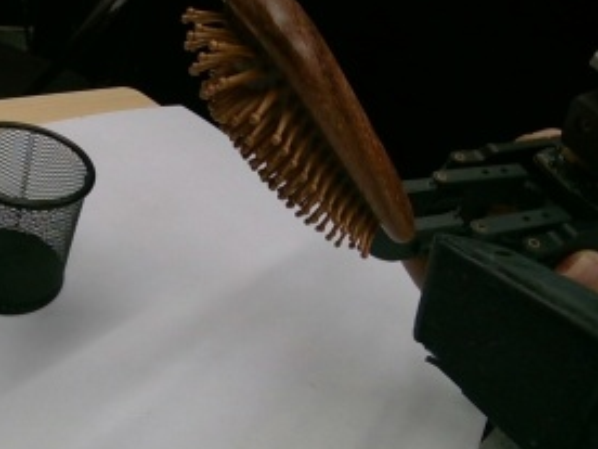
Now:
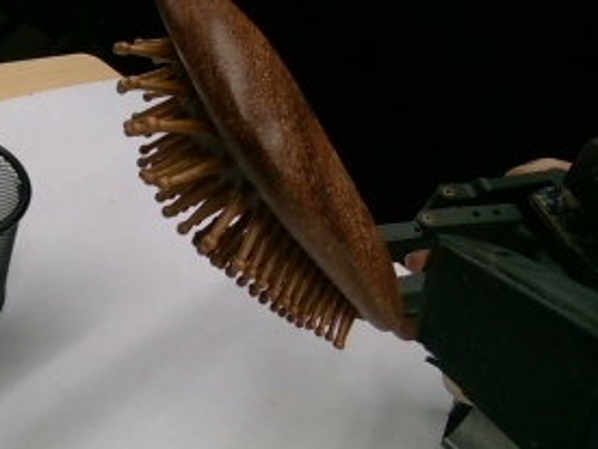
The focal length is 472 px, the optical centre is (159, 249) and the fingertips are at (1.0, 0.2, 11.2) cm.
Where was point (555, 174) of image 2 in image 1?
[556, 139]
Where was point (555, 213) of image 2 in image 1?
[556, 166]
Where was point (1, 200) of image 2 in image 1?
[66, 183]
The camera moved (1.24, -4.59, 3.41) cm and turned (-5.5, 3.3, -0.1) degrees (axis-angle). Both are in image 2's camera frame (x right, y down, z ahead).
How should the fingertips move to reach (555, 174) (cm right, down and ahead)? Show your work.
Same point in image 1: (556, 139)
Lens distortion: small
Without the rotation = (556, 139) rotated by (5.5, -3.3, 0.1) degrees = (522, 97)
Parallax in y = 97 − 174 = -77 px
Pixels from centre = 97 − 249 = -152 px
Depth = (focal length × move down − pixels from centre × move ahead) ÷ parallax = (472 × (-4.59) − (-152) × 3.41) ÷ (-77) = (-2166.48 − (-518.32)) ÷ (-77) = -1648.16 ÷ (-77) = 21.4 cm
Right of the camera ≈ 18.2 cm
Down from the camera ≈ -3.4 cm
Offset = (right, down, depth) − fingertips = (18.2, -3.4, 21.4) − (1.0, 0.2, 11.2) = (17.2, -3.6, 10.2) cm
Would the fingertips close on that exact spot? no
